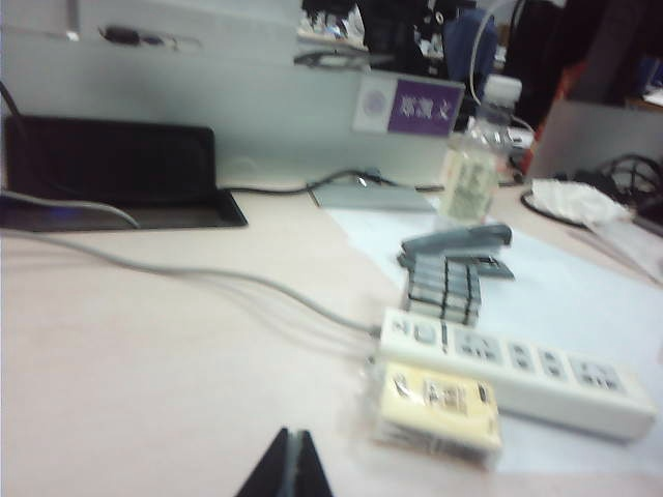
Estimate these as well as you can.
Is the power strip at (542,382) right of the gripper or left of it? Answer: right
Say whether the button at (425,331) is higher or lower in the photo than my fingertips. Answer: higher
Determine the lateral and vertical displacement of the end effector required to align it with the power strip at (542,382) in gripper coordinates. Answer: right by 14.8 centimetres, then down by 16.0 centimetres
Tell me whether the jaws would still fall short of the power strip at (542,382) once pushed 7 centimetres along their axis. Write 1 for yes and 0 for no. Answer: 1
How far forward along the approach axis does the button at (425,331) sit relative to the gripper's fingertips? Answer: 22.0 centimetres
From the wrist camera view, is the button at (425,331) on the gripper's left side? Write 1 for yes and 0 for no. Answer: 0
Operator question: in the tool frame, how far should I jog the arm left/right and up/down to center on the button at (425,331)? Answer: right by 7.2 centimetres, then down by 14.9 centimetres
